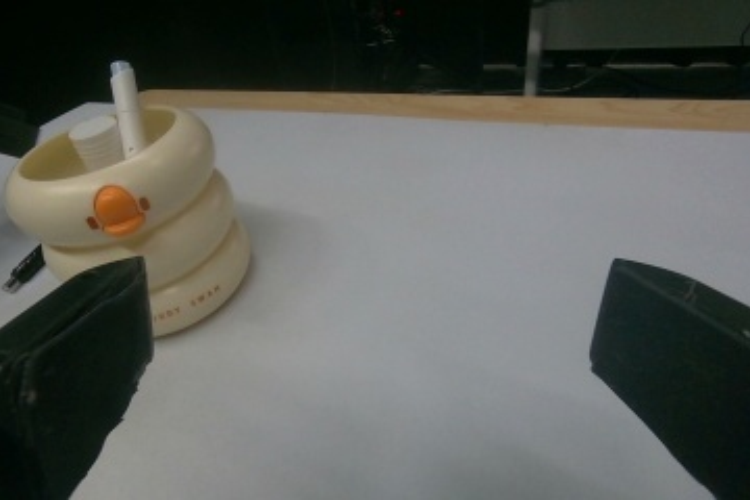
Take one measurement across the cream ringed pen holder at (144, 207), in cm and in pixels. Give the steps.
True span ≈ 9.5 cm
Edges: (46, 259), (230, 192)
Apparent span = √((230 - 46)² + (259 - 192)²) = 196 px
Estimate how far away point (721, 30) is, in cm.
127.4
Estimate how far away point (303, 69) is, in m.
1.58
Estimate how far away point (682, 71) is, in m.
1.67
